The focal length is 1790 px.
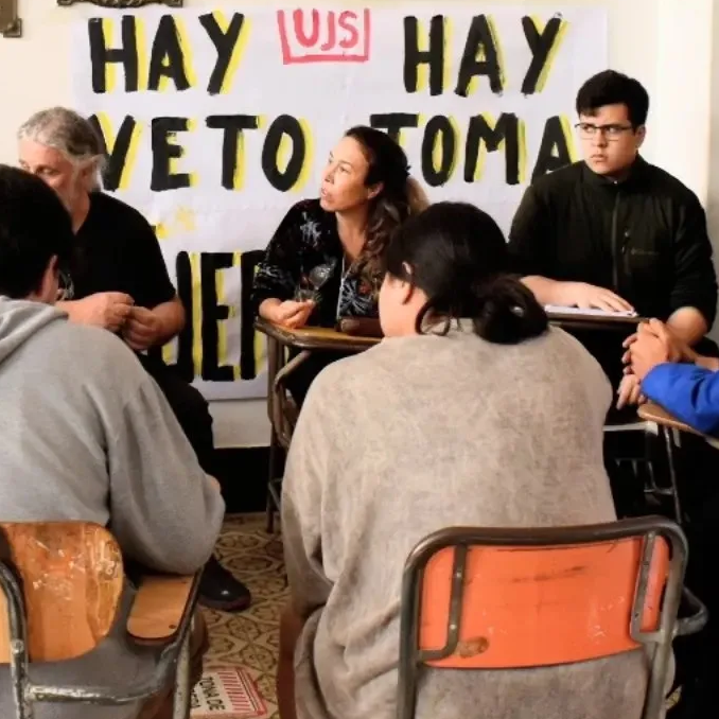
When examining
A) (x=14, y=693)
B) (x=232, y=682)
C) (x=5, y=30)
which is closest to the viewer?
(x=14, y=693)

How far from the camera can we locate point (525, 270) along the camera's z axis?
4804mm

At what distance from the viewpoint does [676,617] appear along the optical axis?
245 centimetres

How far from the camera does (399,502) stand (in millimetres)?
2390

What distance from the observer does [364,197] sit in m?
4.39

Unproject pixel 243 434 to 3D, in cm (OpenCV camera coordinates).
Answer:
(-34, 22, 528)

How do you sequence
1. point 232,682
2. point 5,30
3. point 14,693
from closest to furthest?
point 14,693 < point 232,682 < point 5,30

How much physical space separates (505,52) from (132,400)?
301 centimetres

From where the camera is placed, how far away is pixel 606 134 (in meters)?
4.60

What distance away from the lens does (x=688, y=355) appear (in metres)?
3.42

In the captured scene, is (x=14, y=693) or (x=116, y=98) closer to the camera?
(x=14, y=693)

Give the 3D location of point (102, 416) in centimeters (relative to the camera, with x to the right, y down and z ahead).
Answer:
(-35, 8, 246)

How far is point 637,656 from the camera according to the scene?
244 cm

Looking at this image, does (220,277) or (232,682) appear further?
(220,277)

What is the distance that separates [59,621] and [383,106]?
3.13 m

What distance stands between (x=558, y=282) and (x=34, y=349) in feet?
7.51

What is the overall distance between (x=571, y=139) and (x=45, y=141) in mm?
1780

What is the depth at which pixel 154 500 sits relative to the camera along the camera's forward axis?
8.31ft

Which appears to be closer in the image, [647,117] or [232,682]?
[232,682]

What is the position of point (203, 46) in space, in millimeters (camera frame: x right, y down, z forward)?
(-449, -897, 5070)

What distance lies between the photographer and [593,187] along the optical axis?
4741 millimetres

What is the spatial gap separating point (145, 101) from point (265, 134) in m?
0.36

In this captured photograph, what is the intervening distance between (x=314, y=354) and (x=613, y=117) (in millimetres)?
989
